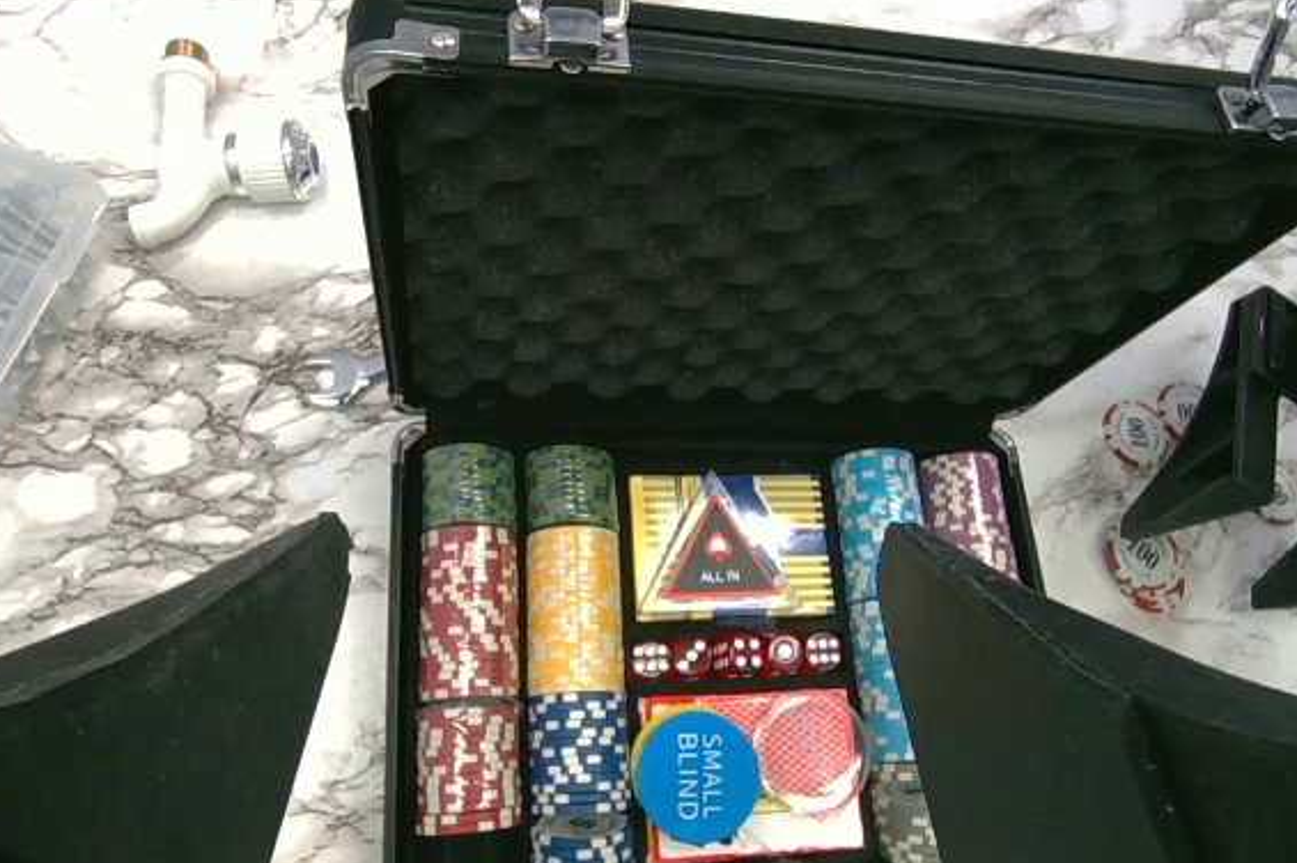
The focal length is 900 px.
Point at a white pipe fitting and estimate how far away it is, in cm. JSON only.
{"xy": [267, 168], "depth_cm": 41.8}
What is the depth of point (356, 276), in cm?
44.2
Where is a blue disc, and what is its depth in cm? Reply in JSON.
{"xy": [696, 779], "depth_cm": 35.6}
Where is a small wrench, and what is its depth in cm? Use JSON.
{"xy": [354, 370], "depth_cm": 42.4}
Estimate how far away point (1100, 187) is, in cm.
28.2
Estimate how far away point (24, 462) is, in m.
0.383
